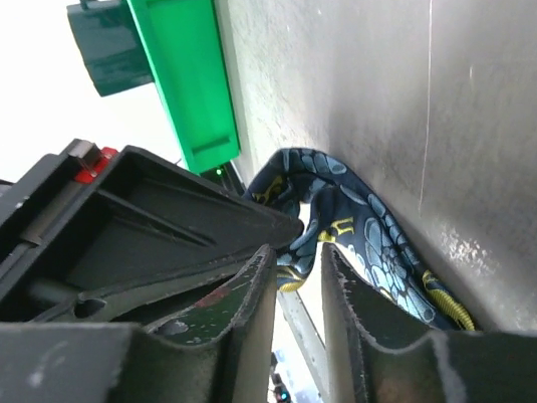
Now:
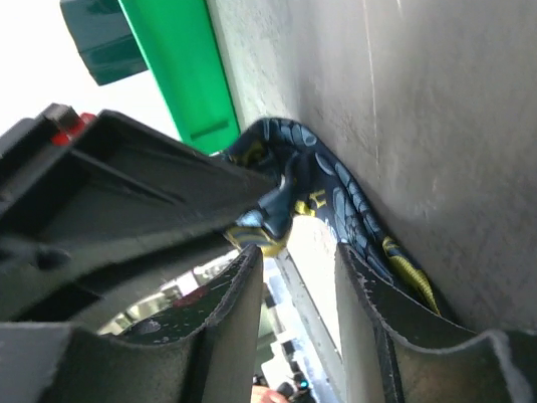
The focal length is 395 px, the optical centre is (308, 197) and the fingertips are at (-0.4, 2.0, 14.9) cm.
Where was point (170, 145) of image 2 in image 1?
[195, 182]
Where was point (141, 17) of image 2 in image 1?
[154, 35]
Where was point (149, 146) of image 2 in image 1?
[171, 182]
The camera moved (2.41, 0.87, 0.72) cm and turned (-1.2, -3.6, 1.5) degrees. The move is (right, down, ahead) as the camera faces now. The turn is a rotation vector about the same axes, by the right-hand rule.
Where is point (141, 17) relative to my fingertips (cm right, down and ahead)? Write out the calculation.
In image 1: (154, 35)
Lens distortion: small
Without the rotation = (154, 35) rotated by (1.2, 3.6, -1.5) degrees = (177, 33)
Shift in x = 177 − 141 = 36 px
Pixels from centre = 177 − 308 = -131 px
Depth = (focal length × move right − pixels from centre × move ahead) / shift = (395 × 2.41 − (-131) × 0.72) / 36 = (951.95 − (-94.32)) / 36 = 1046.27 / 36 = 29.1 cm
Right of the camera ≈ -12.6 cm
Down from the camera ≈ -13.5 cm
Offset = (right, down, depth) − fingertips = (-12.6, -13.5, 29.1) − (-0.4, 2.0, 14.9) = (-12.2, -15.5, 14.2) cm
Would closing now pinch that exact spot? no
